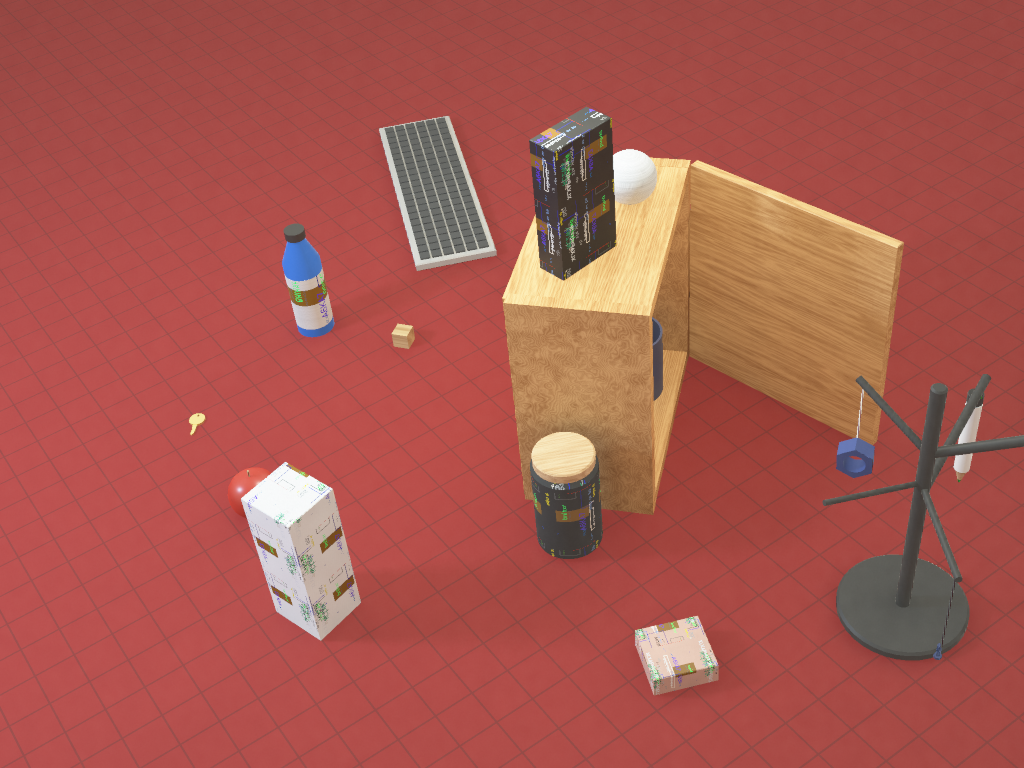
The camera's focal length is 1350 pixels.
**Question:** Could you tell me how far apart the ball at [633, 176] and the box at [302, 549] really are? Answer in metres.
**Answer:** 0.58

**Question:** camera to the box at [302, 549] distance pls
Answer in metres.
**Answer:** 1.51

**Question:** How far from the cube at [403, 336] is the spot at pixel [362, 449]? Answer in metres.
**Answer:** 0.22

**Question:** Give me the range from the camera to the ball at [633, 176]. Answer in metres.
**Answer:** 1.61

